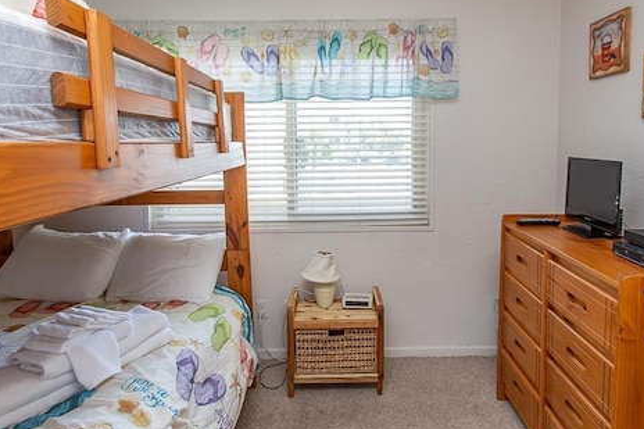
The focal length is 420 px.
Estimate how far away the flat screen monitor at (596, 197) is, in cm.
188.5
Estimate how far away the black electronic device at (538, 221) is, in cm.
212.3
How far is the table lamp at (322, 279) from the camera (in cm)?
242.4
